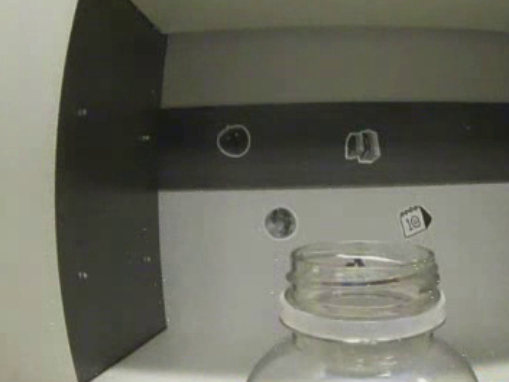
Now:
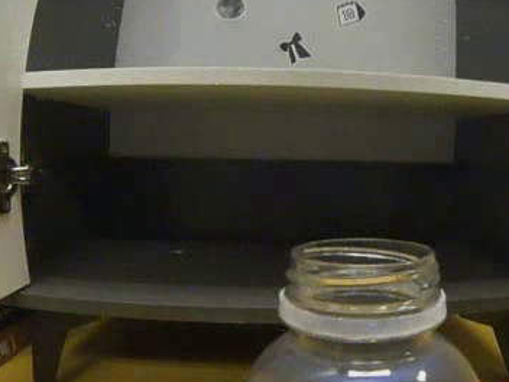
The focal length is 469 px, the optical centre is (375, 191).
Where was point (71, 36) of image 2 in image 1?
[107, 310]
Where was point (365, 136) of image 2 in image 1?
hidden
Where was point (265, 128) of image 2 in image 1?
hidden
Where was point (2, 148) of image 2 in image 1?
out of view
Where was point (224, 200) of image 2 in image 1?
out of view
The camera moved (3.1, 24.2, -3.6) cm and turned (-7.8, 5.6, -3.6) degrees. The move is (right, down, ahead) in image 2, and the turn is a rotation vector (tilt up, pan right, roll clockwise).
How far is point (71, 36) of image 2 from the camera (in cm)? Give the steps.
Match in image 1: (107, 310)
Lens distortion: too large to triangulate
Depth ≈ 39.1 cm
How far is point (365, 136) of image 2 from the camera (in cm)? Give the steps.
Match in image 1: hidden, so can't triangulate
Depth ≈ 62.6 cm
